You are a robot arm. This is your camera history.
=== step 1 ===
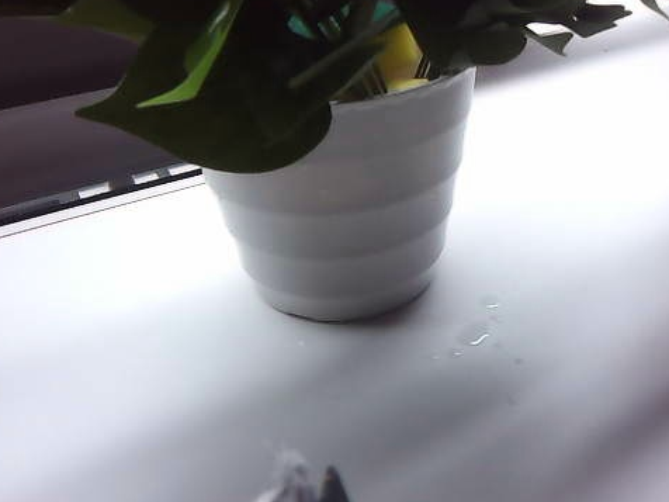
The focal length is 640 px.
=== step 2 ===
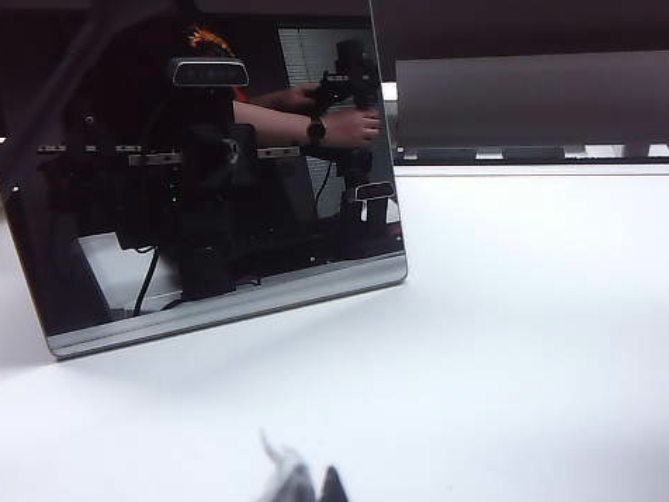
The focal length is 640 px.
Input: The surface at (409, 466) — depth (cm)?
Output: 25.7 cm
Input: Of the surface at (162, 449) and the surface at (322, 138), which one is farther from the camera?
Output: the surface at (322, 138)
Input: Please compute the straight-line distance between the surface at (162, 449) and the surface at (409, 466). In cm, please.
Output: 10.6 cm
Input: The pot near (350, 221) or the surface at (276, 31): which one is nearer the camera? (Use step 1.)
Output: the surface at (276, 31)
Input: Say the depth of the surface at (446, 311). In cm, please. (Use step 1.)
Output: 34.4 cm
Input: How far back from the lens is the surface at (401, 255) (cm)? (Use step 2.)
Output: 35.6 cm
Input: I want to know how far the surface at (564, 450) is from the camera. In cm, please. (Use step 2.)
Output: 25.4 cm
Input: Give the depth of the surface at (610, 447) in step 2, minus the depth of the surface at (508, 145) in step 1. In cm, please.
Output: -26.7 cm
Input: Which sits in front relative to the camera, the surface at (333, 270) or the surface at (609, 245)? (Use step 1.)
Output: the surface at (333, 270)
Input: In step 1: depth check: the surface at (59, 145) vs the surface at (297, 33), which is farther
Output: the surface at (59, 145)
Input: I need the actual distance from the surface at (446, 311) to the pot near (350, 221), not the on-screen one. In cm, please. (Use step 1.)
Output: 8.3 cm
